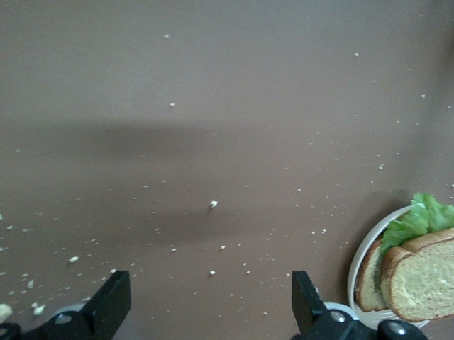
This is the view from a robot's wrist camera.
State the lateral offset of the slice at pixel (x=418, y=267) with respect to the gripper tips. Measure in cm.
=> 23.1 centimetres right
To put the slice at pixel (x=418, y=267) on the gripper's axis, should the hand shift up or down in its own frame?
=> down
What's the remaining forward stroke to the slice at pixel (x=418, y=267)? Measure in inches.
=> around 5.8 inches
